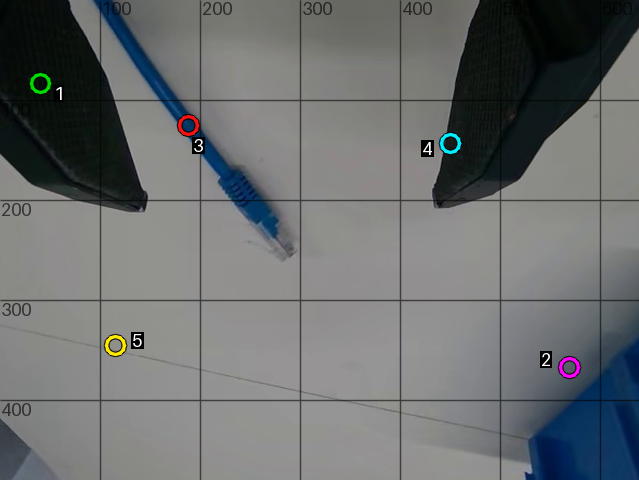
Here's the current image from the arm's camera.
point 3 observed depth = 147 millimeters
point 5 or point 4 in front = Point 4
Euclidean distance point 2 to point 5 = 270 millimeters
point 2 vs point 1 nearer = Point 1
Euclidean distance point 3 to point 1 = 81 millimeters
